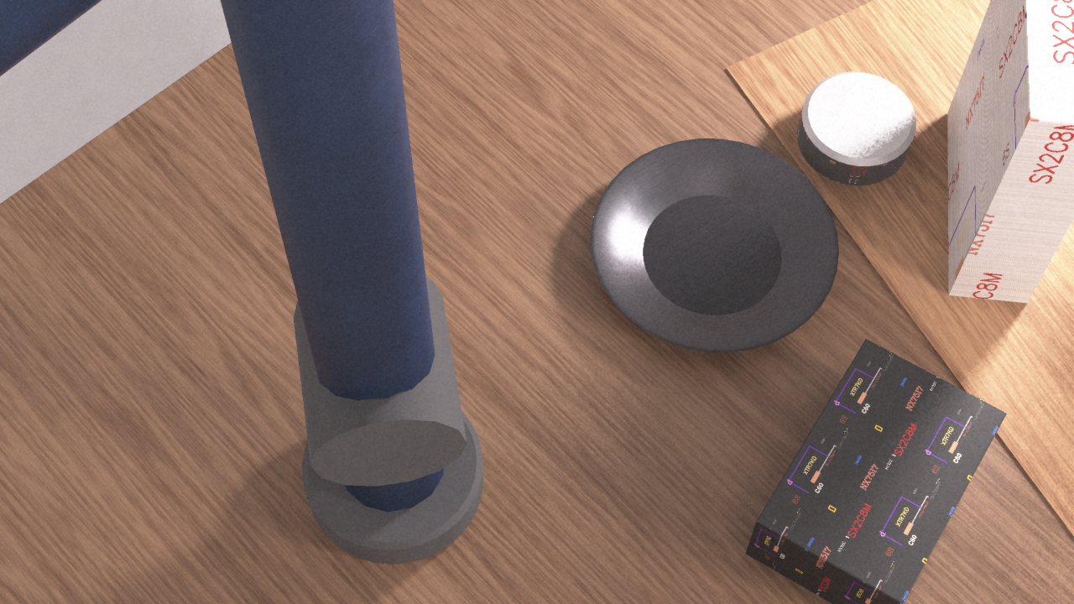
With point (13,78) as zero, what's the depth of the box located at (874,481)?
approximately -1.36 meters
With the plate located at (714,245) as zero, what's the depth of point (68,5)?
approximately -0.64 meters
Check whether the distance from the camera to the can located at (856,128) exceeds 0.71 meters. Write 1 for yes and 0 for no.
1
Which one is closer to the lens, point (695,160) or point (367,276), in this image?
point (367,276)
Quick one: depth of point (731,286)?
approximately 1.23 meters
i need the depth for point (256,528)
approximately 1.14 meters
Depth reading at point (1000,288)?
approximately 1.22 meters
